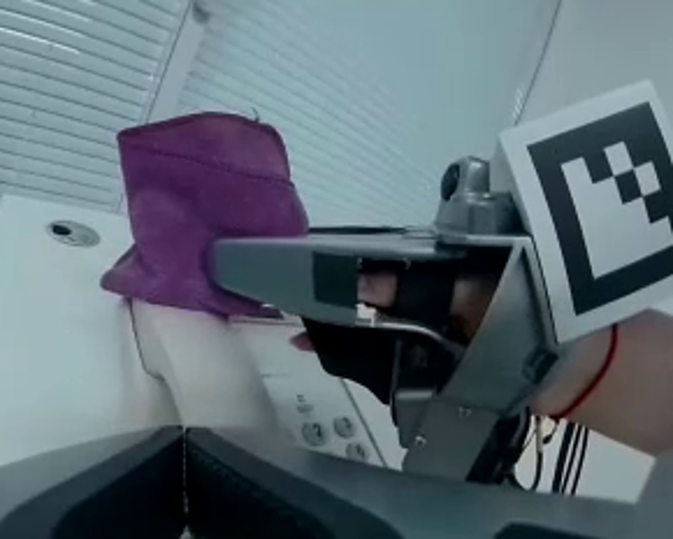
Work out how far pixel (56, 226) is from the camera's viewpoint. Answer in millimetres. Roughly is fine. Digits only. 320
Work out how far pixel (133, 80) is from the camera's viewpoint. Answer in millimetres. Roughly is fine. Digits only. 389
Work out how far pixel (284, 345) is from the camera's viewpoint. Answer in millimetres. Roughly is fine. Digits only. 247
Work out how far pixel (45, 235) is from the camera's viewpoint. Answer in millimetres. Roughly is fine. Digits only. 290
